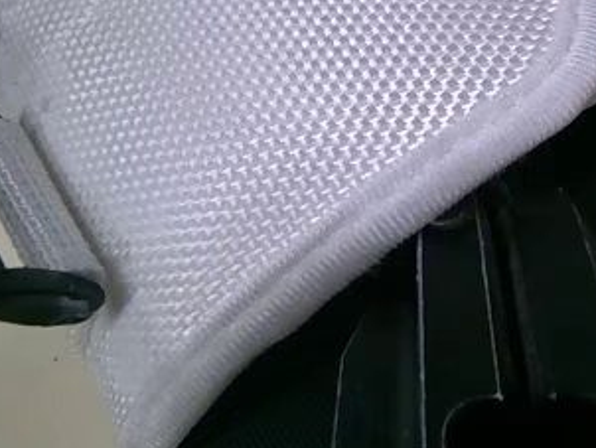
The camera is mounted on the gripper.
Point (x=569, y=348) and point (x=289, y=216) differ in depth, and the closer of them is point (x=569, y=348).
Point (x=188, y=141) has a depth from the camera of 9.2 cm.
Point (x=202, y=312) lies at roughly 8.6 cm from the camera.
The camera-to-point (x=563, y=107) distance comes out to 7.6 cm.
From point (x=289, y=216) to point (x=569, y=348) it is 3.2 cm.
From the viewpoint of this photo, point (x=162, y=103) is 9.6 cm away.
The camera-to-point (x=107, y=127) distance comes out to 10.0 cm.
